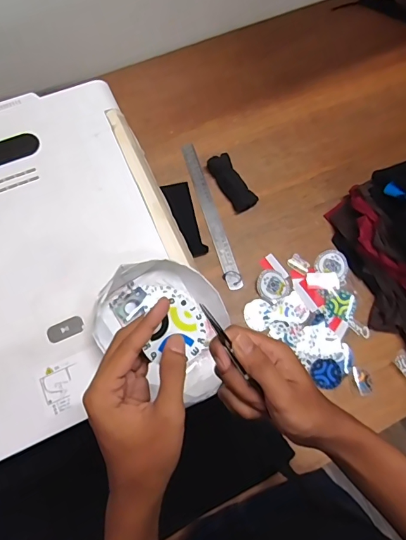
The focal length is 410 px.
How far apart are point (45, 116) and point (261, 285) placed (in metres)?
0.477

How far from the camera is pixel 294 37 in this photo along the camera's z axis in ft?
3.158

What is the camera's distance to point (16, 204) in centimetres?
62.1

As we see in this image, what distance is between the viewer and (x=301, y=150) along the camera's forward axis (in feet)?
2.831

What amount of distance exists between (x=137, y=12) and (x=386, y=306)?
2.779 feet

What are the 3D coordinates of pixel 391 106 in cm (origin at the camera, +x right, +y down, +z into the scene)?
(42.2, -36.5, 91.7)

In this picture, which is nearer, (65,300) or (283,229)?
(65,300)

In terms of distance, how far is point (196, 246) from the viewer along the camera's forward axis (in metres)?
0.795

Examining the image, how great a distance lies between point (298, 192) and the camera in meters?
0.836

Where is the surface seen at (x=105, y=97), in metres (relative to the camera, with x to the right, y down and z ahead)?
(-0.164, -0.290, 0.682)

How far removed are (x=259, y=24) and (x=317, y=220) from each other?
1.790 ft

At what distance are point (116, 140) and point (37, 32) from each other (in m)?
0.611

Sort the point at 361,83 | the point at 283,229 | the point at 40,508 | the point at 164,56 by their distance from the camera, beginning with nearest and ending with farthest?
the point at 40,508 → the point at 283,229 → the point at 361,83 → the point at 164,56

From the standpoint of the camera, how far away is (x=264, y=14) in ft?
3.186

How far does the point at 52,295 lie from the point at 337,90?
0.757 metres

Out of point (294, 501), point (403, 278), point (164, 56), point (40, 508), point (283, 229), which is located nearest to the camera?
point (294, 501)

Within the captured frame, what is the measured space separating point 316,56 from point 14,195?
73.4cm

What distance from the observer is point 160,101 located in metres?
0.927

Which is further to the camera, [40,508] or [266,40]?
[266,40]

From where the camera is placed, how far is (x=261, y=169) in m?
0.849

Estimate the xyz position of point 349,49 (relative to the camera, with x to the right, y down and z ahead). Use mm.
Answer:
(341, -514, 948)

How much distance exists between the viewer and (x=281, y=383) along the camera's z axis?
0.350 m

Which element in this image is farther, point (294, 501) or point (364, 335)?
point (364, 335)
